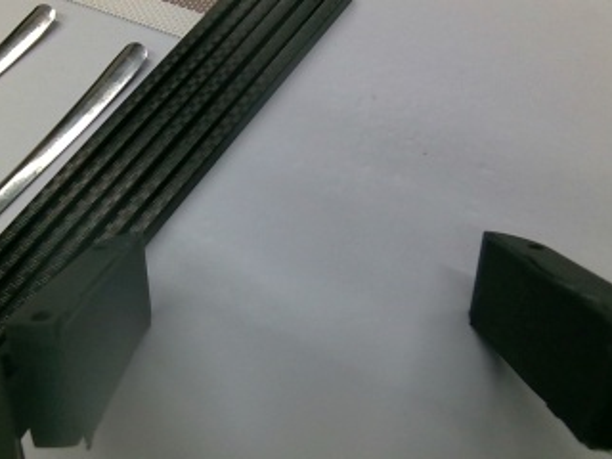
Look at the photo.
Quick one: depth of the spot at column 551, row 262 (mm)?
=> Roughly 77 millimeters.
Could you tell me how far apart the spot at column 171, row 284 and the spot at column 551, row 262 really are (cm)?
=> Roughly 8 centimeters.
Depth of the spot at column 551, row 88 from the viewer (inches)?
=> Roughly 6 inches.
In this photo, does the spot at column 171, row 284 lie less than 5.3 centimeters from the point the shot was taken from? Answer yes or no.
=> No.
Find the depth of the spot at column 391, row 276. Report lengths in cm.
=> Roughly 11 centimeters.
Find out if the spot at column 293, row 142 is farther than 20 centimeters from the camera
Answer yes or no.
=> No.
